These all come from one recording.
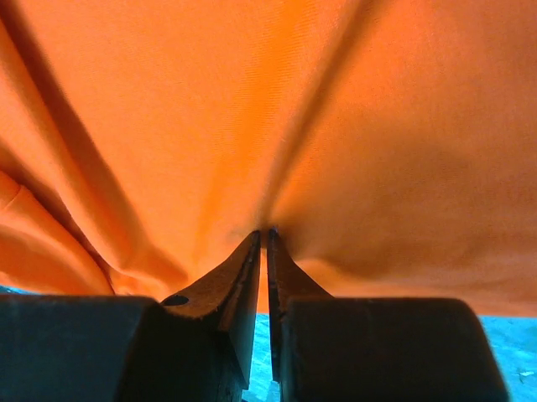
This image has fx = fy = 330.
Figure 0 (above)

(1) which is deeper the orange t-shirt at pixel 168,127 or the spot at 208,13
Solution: The orange t-shirt at pixel 168,127
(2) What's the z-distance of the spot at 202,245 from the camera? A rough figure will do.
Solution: 16 centimeters
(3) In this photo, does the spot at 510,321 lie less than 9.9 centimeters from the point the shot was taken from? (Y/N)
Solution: N
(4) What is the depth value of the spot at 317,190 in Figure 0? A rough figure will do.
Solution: 12 centimeters
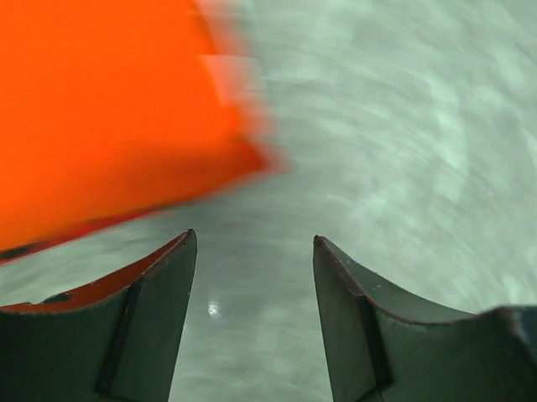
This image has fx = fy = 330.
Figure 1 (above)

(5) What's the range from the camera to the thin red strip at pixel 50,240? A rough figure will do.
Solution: 24 centimeters
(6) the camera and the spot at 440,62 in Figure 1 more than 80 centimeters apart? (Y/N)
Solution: N
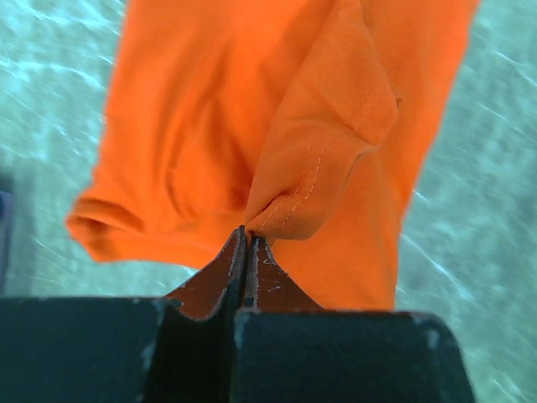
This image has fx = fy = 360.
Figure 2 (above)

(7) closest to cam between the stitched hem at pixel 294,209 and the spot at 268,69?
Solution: The stitched hem at pixel 294,209
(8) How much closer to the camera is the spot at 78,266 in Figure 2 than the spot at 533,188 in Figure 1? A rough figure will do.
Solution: 9 centimeters
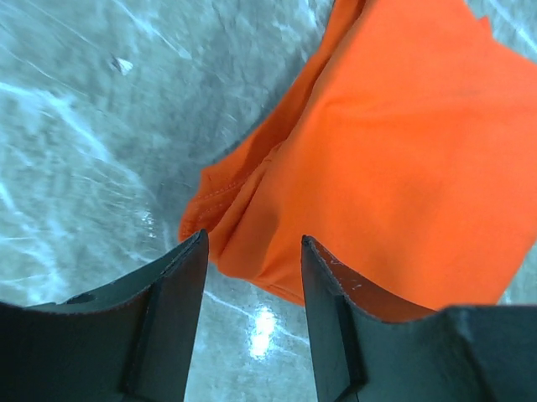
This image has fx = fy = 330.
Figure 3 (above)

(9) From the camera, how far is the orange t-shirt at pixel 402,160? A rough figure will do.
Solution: 19 centimeters
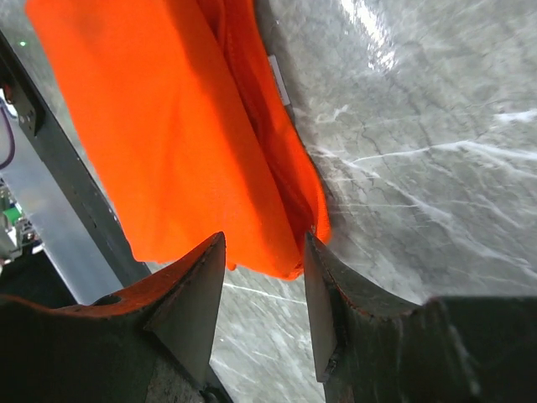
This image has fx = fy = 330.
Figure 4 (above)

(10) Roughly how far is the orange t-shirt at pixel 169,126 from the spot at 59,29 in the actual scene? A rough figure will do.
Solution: 12 centimeters
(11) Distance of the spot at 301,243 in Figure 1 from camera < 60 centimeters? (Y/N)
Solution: Y
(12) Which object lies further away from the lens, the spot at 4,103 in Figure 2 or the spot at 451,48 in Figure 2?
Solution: The spot at 4,103 in Figure 2
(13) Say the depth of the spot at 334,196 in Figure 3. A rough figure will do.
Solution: 19 centimeters
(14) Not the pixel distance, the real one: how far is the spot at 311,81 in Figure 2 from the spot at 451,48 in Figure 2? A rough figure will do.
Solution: 10 centimeters
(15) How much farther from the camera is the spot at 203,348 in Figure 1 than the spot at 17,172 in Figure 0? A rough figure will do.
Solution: 12 centimeters
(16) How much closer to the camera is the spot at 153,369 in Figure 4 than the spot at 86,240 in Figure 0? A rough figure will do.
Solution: 12 centimeters
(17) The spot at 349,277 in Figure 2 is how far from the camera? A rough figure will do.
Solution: 25 centimeters
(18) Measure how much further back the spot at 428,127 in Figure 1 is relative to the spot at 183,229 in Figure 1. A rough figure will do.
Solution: 7 centimeters
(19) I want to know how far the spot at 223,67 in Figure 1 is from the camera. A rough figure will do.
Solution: 27 centimeters
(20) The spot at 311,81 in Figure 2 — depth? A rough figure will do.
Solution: 20 centimeters
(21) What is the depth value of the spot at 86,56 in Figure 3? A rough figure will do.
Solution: 18 centimeters
